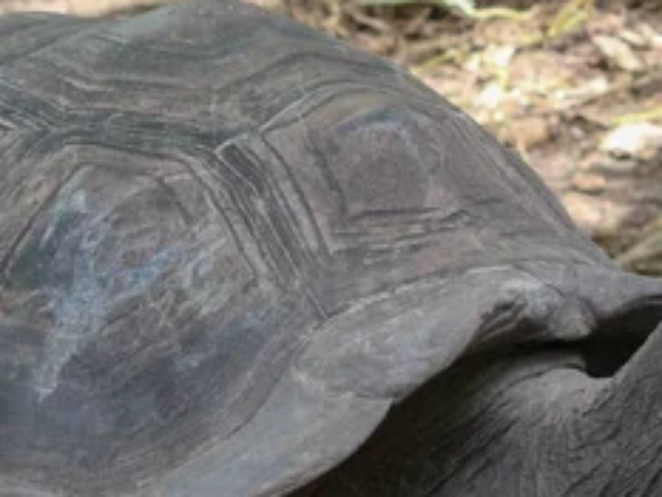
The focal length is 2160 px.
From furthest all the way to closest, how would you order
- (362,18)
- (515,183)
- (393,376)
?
(362,18), (515,183), (393,376)

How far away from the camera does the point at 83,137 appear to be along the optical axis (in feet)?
7.90

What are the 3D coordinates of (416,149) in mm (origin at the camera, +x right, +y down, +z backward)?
(94, -109, -2383)

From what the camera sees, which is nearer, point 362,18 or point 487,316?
point 487,316

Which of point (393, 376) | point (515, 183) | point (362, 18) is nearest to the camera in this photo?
point (393, 376)

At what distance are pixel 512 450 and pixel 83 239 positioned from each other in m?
0.50

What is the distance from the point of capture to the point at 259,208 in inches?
90.8

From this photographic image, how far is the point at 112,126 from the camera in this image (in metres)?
2.41

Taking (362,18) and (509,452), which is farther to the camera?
(362,18)

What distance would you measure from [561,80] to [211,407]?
256cm

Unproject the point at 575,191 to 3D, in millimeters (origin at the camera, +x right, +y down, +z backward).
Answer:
(464, -108, -4130)

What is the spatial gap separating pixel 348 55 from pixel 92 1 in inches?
106

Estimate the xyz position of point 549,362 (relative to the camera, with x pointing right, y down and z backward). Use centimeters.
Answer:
(23, 12, -232)

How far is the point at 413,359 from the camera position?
212cm

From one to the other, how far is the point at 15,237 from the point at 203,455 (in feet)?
1.21

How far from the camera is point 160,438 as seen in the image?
7.15 ft

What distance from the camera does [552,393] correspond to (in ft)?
7.36

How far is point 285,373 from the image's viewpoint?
85.1 inches

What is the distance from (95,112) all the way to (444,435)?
55cm

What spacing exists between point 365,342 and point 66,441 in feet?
1.06

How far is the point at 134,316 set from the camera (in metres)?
2.25

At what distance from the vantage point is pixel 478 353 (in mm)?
2247

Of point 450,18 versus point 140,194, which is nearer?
point 140,194
